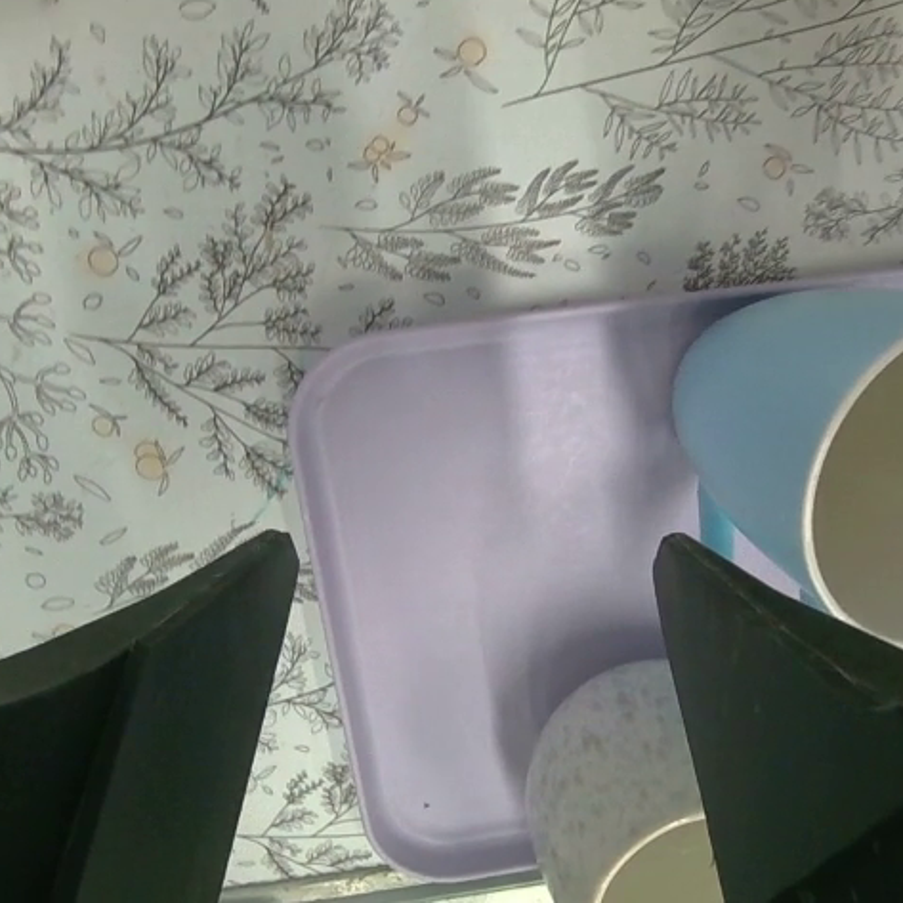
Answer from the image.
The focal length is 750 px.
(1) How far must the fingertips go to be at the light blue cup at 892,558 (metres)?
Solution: 0.125
